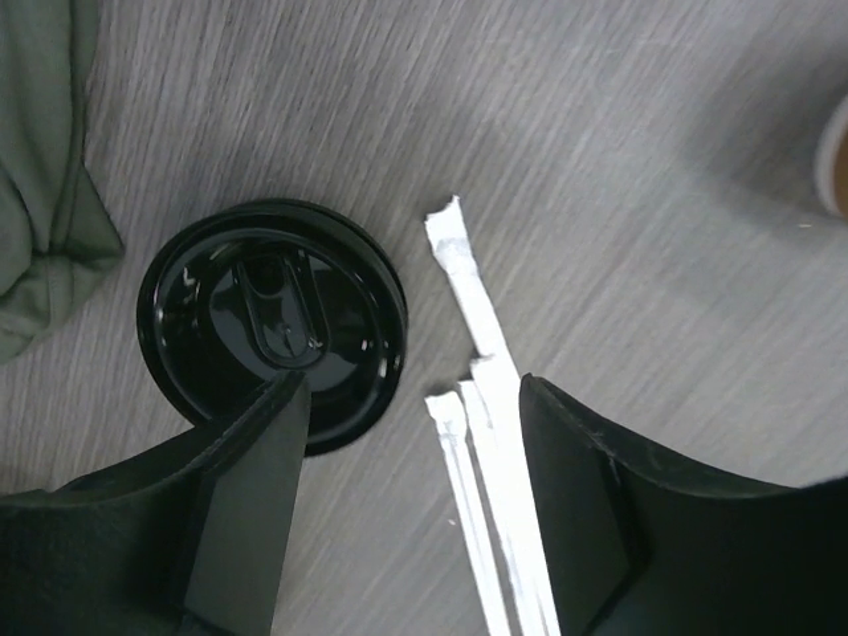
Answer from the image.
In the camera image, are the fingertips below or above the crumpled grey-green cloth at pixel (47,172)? Below
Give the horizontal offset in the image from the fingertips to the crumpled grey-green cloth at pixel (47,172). Left by 12.1 cm
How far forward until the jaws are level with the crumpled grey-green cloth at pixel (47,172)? 6.6 cm
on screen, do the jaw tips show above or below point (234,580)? Above
